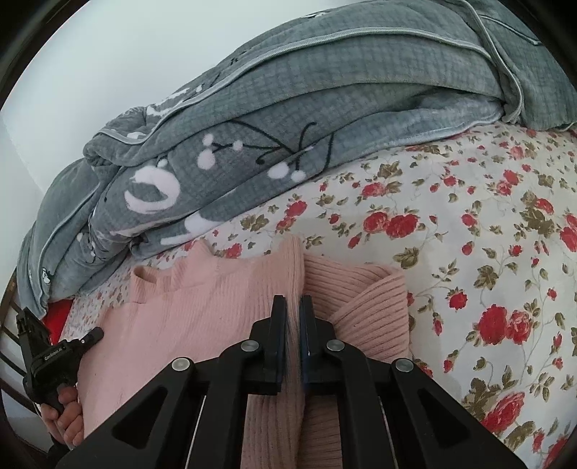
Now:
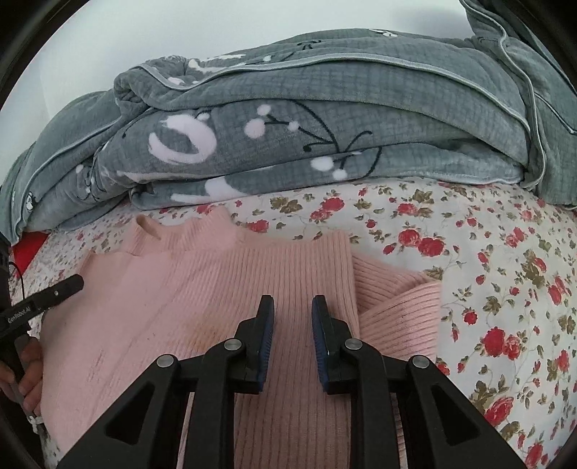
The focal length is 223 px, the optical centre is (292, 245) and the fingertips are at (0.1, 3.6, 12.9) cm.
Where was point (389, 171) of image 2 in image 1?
[347, 155]
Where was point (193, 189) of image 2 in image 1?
[176, 230]
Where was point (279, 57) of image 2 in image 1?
[208, 84]
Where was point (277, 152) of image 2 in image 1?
[234, 174]
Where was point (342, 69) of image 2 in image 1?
[263, 72]
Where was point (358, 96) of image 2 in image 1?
[286, 93]
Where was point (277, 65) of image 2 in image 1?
[207, 92]
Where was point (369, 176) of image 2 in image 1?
[330, 167]
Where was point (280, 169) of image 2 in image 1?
[242, 189]
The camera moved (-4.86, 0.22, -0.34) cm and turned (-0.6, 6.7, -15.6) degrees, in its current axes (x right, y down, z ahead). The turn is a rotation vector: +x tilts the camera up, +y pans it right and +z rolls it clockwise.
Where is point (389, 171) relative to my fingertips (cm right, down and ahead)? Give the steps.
In image 1: (347, 155)
Lens distortion: too large to triangulate
Depth by eye ≈ 20.5 cm
Right of the camera ≈ 9.9 cm
Down from the camera ≈ -7.7 cm
From the fingertips = (right, down, depth) - fingertips = (9.9, -7.7, 20.5) - (0.1, 3.6, 12.9) = (9.8, -11.3, 7.6) cm
Between the fingers? no
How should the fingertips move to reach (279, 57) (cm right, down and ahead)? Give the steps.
In image 1: (208, 84)
Lens distortion: too large to triangulate
Depth by eye ≈ 18.1 cm
Right of the camera ≈ -1.5 cm
Down from the camera ≈ -20.8 cm
From the fingertips = (right, down, depth) - fingertips = (-1.5, -20.8, 18.1) - (0.1, 3.6, 12.9) = (-1.6, -24.4, 5.2) cm
Between the fingers? no
